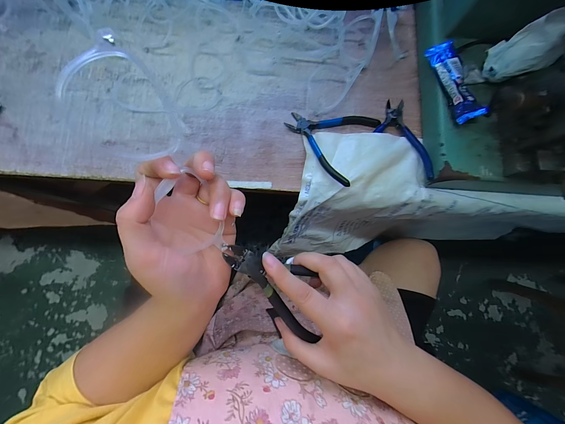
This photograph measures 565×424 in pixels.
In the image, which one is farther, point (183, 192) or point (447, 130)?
point (447, 130)

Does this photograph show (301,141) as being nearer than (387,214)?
Yes

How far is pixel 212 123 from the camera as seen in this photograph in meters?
0.34

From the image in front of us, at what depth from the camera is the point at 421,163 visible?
0.34 meters

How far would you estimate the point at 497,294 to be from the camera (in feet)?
3.69

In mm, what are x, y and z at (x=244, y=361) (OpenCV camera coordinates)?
(-35, 138, 231)

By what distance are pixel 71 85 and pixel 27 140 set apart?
9.3cm

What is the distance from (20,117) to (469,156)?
0.58m

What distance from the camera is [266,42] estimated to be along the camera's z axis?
365 mm

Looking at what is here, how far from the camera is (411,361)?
20.5 centimetres

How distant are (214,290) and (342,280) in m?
0.10

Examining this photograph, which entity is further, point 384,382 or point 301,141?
point 301,141

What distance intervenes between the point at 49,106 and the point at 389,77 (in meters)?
0.48

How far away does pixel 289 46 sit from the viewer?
36.6cm

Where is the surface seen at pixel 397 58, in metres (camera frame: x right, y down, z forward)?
(0.169, -0.224, 0.366)

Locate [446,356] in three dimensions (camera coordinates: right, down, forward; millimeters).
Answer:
(675, 591, 1026)

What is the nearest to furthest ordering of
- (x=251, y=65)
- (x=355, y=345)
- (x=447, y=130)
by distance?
(x=355, y=345) < (x=447, y=130) < (x=251, y=65)

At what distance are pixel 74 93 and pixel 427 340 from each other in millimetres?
1314

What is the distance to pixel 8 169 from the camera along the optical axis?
0.32 m

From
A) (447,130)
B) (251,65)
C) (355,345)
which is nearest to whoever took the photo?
(355,345)

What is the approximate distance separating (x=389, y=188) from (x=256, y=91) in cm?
22.9

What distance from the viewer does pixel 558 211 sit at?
35.2 centimetres

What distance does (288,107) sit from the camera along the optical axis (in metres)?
0.35
